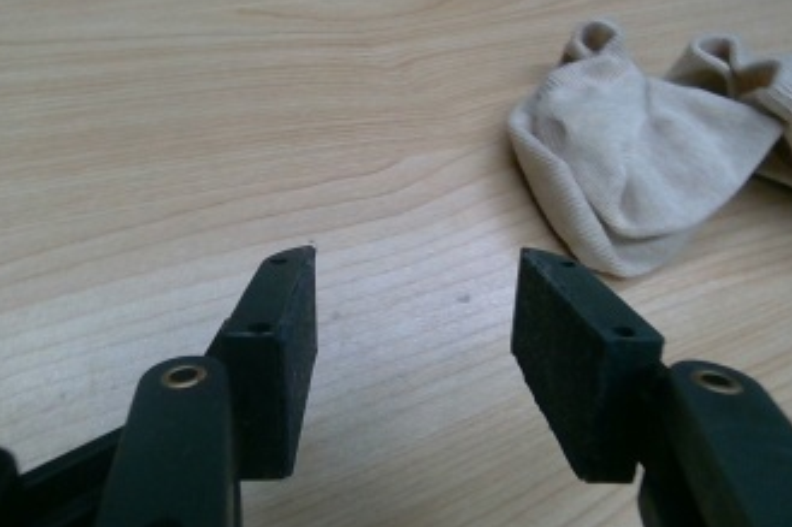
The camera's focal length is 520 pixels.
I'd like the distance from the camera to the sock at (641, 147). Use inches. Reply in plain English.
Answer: The sock at (641, 147) has a depth from the camera of 6.6 in.
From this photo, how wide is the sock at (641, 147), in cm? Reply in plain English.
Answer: The true width of the sock at (641, 147) is 6.7 cm.
